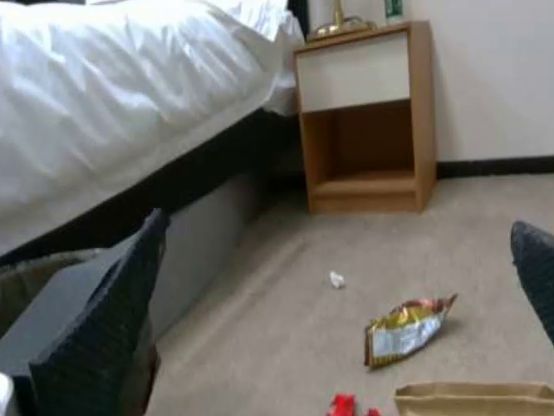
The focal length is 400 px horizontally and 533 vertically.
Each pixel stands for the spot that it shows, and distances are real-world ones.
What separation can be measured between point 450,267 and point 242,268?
557 mm

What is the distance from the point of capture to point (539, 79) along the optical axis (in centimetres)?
123.1

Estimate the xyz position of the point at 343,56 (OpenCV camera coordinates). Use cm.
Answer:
(19.8, -33.5, 120.5)

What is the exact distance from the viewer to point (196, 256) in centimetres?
106.5

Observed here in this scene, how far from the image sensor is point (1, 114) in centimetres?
63.6

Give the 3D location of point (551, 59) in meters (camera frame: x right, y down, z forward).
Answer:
(0.849, -0.346, 1.201)

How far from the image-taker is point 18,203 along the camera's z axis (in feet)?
2.159

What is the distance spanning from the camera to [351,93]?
48.26 inches

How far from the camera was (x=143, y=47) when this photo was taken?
86.5 cm

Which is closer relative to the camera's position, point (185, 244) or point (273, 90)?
point (185, 244)

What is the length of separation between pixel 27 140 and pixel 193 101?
37.0 cm

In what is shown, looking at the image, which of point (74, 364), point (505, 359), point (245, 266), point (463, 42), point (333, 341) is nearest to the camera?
point (74, 364)

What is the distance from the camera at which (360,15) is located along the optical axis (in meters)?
1.444

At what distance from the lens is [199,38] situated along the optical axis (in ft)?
3.294

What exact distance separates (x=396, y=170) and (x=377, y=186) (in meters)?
0.123

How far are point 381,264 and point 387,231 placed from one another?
0.171 metres

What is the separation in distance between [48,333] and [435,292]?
0.857 m

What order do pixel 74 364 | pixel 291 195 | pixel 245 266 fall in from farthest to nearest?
pixel 291 195 > pixel 245 266 > pixel 74 364

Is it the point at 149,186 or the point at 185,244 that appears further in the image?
the point at 185,244

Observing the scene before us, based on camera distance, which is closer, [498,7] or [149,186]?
[149,186]

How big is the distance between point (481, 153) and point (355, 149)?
44.6 centimetres

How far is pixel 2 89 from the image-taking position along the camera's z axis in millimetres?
644

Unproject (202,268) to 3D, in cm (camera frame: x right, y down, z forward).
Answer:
(-19.7, 12.1, 109.1)
